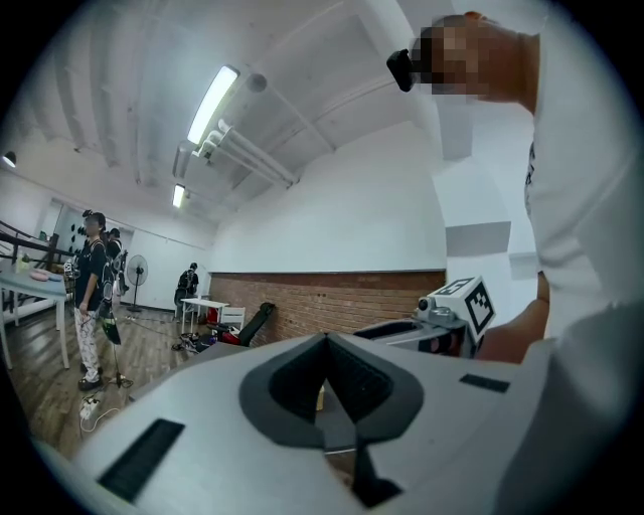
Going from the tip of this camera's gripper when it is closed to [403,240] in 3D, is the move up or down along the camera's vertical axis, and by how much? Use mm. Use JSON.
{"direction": "up", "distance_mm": 184}

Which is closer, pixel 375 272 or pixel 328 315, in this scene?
pixel 375 272

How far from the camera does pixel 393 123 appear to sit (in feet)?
4.392

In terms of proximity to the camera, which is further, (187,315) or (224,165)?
(187,315)

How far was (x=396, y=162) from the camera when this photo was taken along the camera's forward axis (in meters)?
1.239

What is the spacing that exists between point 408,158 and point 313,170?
127.0 cm

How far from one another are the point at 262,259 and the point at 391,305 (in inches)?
72.33

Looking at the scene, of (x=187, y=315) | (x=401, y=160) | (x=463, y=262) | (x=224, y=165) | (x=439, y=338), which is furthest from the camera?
(x=187, y=315)

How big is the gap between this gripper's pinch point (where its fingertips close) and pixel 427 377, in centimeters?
7.3

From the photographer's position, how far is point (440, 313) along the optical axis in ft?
0.543

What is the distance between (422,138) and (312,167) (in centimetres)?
145.5

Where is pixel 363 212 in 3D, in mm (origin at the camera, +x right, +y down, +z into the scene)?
(376, -417, 1338)

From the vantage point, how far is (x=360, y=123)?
4.705 feet

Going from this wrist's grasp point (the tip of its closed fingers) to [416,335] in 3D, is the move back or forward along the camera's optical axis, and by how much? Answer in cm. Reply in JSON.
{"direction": "forward", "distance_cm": 3.9}

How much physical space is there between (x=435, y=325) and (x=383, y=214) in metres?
1.208

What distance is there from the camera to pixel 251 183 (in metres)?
2.657

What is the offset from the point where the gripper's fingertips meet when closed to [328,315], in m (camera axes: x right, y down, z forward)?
(0.050, 0.520, 1.353)

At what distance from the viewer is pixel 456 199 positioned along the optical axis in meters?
0.709

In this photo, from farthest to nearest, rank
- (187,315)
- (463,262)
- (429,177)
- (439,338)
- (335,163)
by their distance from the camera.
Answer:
(187,315)
(335,163)
(429,177)
(463,262)
(439,338)

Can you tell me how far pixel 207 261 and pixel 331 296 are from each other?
4.813 meters

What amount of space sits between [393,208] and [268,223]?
6.175 ft

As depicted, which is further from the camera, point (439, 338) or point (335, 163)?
point (335, 163)

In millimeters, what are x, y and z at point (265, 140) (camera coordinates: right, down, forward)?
(-824, -1690, 1780)

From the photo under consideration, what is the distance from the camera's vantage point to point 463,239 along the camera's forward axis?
0.715 metres

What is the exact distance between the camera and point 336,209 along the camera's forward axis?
5.057 ft

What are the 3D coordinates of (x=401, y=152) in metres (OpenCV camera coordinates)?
(0.781, -1.046, 1.223)

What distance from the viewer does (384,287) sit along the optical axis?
1.205 m
